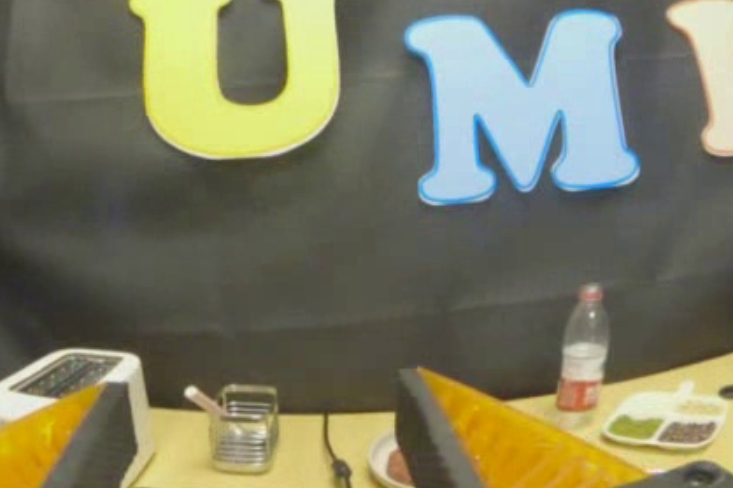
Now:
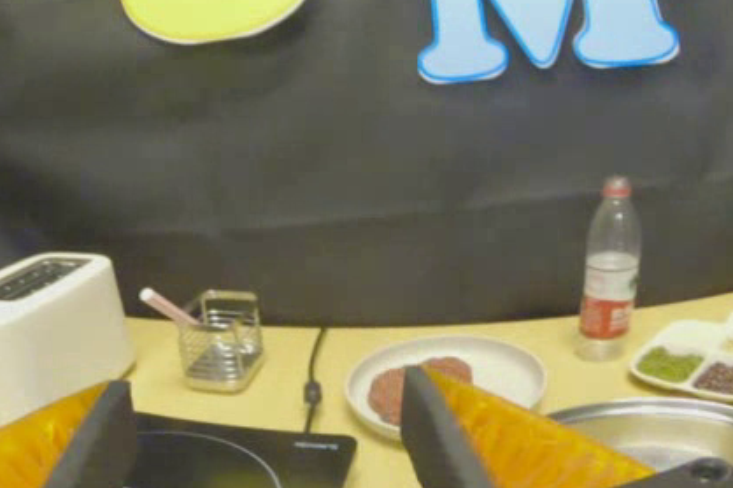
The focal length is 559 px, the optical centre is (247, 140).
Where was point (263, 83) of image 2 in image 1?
[278, 197]
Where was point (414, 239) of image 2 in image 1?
[408, 337]
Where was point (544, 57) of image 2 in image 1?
[526, 182]
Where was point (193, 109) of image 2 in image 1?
[213, 217]
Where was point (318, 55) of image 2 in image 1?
[328, 174]
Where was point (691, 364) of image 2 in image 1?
[653, 425]
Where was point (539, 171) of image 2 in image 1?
[517, 277]
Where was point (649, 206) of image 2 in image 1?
[613, 305]
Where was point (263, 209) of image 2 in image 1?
[273, 311]
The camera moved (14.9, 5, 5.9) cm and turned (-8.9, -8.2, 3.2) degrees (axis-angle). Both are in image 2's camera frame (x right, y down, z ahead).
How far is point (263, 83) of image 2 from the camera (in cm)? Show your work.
Same point in image 1: (278, 197)
Lens distortion: too large to triangulate
Estimated depth ≈ 75.3 cm
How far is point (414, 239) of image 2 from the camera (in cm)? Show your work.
Same point in image 1: (408, 337)
Lens distortion: too large to triangulate
Estimated depth ≈ 72.3 cm
